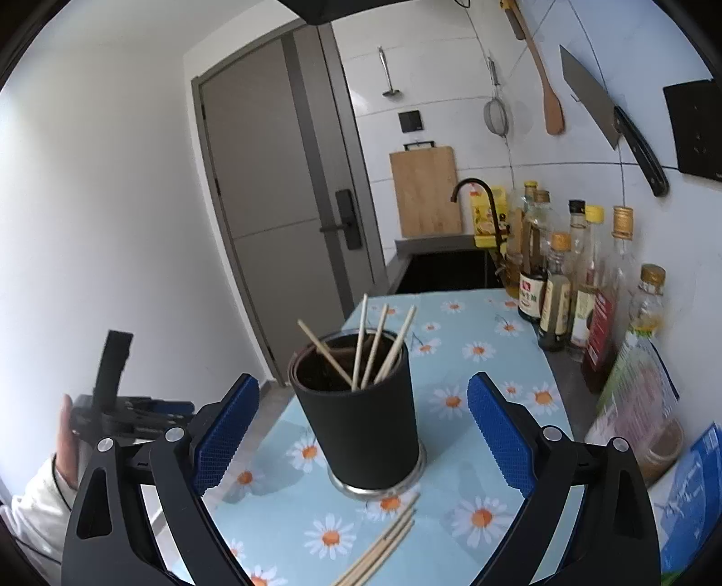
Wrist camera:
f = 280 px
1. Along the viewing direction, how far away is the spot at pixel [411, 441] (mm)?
250 millimeters
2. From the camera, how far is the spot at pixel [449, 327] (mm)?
553 millimeters
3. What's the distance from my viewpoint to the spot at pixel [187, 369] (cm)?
125.9 centimeters
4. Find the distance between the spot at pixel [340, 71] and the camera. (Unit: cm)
94.1 centimeters
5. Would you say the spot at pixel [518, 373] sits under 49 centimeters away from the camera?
yes
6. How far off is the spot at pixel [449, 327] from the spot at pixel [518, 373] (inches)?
7.7 inches
